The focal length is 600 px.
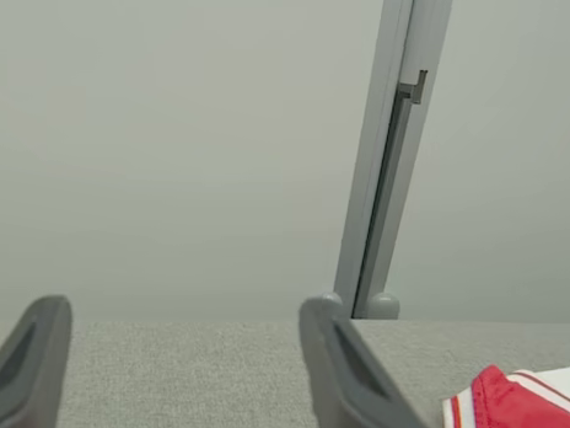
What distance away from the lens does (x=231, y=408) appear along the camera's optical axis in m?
0.309

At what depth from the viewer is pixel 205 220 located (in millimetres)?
670

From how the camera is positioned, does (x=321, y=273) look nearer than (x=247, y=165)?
No

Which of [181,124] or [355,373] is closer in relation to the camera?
[355,373]

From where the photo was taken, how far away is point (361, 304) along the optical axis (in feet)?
2.476

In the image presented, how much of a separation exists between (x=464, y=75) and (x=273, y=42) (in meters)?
0.206

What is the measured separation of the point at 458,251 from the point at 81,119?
18.06 inches

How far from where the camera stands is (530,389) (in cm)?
33.8

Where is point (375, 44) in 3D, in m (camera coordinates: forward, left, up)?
(0.641, -0.088, 0.168)

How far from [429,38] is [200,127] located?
248 mm

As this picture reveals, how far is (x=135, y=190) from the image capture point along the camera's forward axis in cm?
64.2

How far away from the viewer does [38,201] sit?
62.4 cm

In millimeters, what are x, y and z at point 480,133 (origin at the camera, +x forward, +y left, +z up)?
(698, -210, 85)

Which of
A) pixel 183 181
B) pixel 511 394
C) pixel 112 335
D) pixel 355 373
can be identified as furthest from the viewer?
pixel 183 181

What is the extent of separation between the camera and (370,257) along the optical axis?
738 mm

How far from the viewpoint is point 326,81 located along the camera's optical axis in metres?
0.644

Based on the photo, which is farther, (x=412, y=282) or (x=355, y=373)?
(x=412, y=282)

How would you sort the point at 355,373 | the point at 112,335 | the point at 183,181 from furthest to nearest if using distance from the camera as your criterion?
1. the point at 183,181
2. the point at 112,335
3. the point at 355,373

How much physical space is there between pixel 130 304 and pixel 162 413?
40.5cm

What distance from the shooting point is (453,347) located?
0.413 metres

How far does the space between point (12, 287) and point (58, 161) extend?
0.527 feet

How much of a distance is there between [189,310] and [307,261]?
15.1 cm

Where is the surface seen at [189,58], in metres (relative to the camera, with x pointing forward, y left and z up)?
(0.608, 0.095, 0.153)
